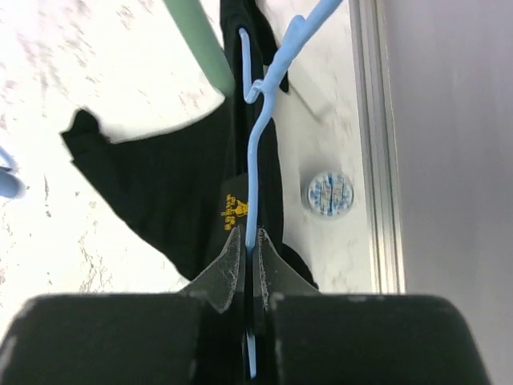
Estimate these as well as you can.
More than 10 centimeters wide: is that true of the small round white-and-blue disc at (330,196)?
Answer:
Nope.
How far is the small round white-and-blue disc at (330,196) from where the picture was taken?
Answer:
42.1 centimeters.
